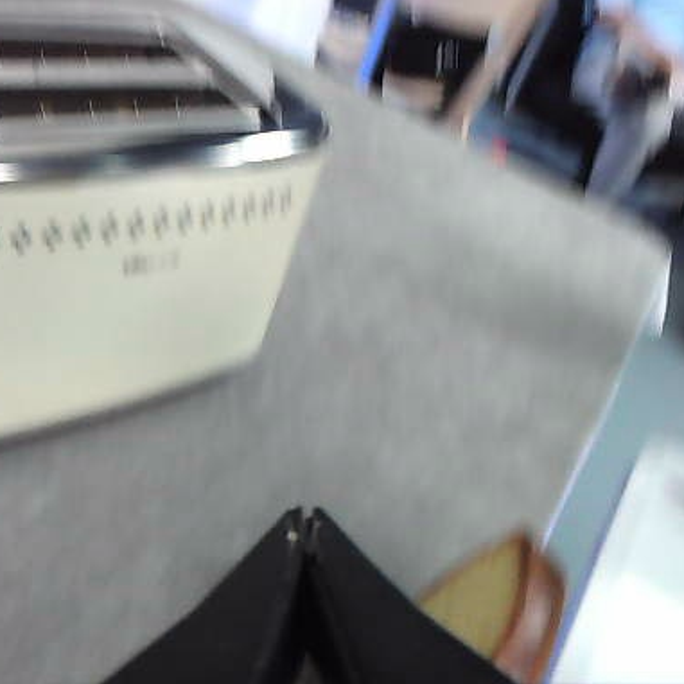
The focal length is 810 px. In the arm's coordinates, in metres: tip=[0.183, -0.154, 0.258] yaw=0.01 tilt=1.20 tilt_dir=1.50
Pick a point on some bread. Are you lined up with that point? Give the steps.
Bread: at (498, 602)
Where the gripper would land, going straight down: below the picture
Gap right in the picture ≈ 0.101 m
Gap up in the picture ≈ 0.092 m
Picture right, in the arm's axes = (cos(yaw), sin(yaw)) = (cos(0.01), sin(0.01)) = (1.000, 0.010)
Picture up, in the arm's axes = (-sin(yaw), cos(yaw)) = (-0.010, 1.000)
Move = gap right · picture right + gap up · picture up = 0.101 · (1.000, 0.010) + 0.092 · (-0.010, 1.000) = (0.100, 0.093) m
New position = tip + move = (0.183, -0.154) + (0.100, 0.093) = (0.283, -0.061) m
Distance to move = √(0.100² + 0.093²) = 0.137 m
Lined up (within 0.02 m)? 0.137 ≥ 0.02, so no
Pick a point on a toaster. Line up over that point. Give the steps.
Toaster: at (60, 245)
Where the gripper would land, going straight down: below the picture
Gap right in the picture ≈ -0.085 m
Gap up in the picture ≈ 0.227 m
Picture right, in the arm's axes = (cos(yaw), sin(yaw)) = (cos(0.01), sin(0.01)) = (1.000, 0.010)
Picture up, in the arm's axes = (-sin(yaw), cos(yaw)) = (-0.010, 1.000)
Move = gap right · picture right + gap up · picture up = -0.085 · (1.000, 0.010) + 0.227 · (-0.010, 1.000) = (-0.087, 0.226) m
New position = tip + move = (0.183, -0.154) + (-0.087, 0.226) = (0.096, 0.072) m
Distance to move = √((-0.087)² + 0.226²) = 0.242 m
Already lined up (within 0.02 m)? 0.242 ≥ 0.02, so no
